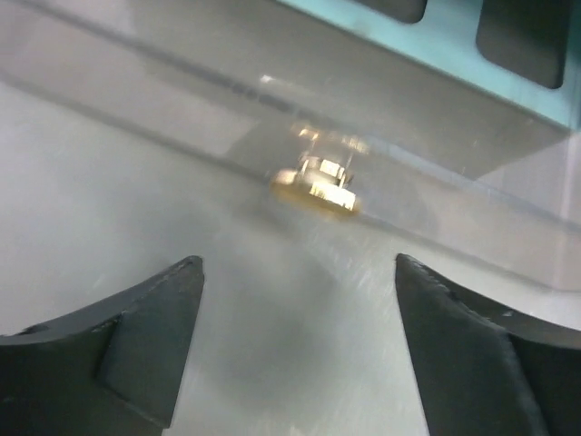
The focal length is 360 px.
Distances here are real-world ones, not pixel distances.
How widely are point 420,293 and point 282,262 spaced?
0.267 feet

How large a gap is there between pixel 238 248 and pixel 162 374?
3.13 inches

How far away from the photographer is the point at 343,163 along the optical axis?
201 mm

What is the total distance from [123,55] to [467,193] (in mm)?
211

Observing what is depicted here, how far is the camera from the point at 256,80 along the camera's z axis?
0.20 meters

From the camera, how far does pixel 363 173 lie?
0.665 ft

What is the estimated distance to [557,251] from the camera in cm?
21.9

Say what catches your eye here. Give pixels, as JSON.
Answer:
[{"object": "clear drawer", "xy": [182, 100]}]

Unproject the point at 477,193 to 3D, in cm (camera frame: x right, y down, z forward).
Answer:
(11.2, -1.5, 21.6)

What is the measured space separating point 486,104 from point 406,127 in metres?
0.06

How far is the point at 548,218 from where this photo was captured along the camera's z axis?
22.3 centimetres

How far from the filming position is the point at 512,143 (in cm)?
22.9

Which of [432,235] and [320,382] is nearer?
[320,382]

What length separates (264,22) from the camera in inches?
8.30

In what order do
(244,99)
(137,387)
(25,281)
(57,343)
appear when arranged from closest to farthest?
(57,343), (137,387), (25,281), (244,99)

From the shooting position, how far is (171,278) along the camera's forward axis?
0.12m

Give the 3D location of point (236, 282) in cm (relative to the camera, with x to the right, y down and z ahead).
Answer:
(-2.9, 3.2, 17.5)

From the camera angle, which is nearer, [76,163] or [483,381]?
[483,381]
